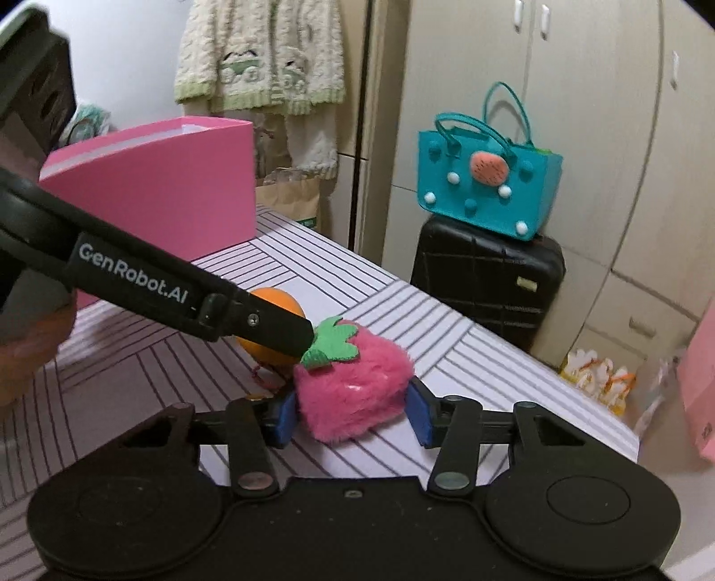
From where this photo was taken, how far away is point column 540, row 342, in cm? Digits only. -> 92.1
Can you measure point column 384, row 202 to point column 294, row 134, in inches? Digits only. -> 16.8
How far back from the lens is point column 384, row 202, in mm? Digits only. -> 1124
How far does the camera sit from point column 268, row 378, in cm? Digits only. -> 17.5
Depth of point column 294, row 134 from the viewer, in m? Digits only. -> 1.099
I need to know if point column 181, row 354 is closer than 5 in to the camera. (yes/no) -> no
